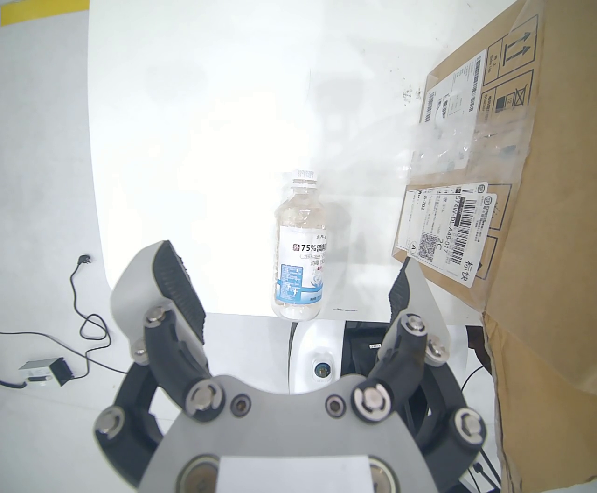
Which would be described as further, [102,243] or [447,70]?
[102,243]

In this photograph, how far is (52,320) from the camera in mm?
993

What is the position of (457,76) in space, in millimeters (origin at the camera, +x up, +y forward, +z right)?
(167, 200, 163)

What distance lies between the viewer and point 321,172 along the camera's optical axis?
0.290m

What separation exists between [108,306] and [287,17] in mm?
1232

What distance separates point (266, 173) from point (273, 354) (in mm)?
959

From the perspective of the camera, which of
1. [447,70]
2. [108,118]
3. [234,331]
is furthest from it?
[234,331]

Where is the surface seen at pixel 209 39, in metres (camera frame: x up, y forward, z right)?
(0.251, 0.250, -0.096)

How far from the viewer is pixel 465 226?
0.580 ft

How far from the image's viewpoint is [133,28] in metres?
0.244

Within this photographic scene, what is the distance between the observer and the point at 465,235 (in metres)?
0.176

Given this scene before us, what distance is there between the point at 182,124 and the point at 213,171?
0.068 metres

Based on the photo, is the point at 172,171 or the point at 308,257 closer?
the point at 308,257

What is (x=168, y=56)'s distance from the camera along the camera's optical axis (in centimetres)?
25.4

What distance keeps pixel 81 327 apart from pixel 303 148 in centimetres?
134.0

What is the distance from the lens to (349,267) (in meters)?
0.319

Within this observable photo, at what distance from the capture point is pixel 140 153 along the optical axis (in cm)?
28.1

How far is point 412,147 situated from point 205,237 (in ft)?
0.979

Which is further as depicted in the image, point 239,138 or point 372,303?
point 372,303

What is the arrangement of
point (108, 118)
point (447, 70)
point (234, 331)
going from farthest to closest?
1. point (234, 331)
2. point (108, 118)
3. point (447, 70)

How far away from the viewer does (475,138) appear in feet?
0.578

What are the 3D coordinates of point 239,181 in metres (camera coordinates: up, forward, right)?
(0.089, 0.293, -0.065)

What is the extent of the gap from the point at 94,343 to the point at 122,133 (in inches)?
47.37
